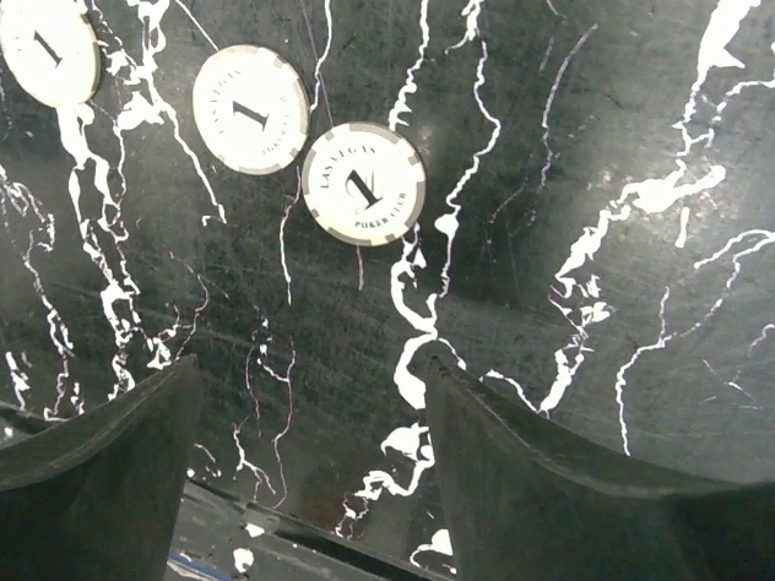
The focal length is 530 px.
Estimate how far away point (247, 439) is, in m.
0.253
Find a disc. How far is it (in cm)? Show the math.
Pixel: (364, 170)
Opposite edges: (364, 123), (364, 245)
Apparent size = 245 - 123 = 122 px
Actual size ≈ 3.9 cm
Depth = focal length * actual size / apparent size = 530 * 3.9 / 122 = 16.9 cm
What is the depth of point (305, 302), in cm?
20.1
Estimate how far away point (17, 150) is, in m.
0.211
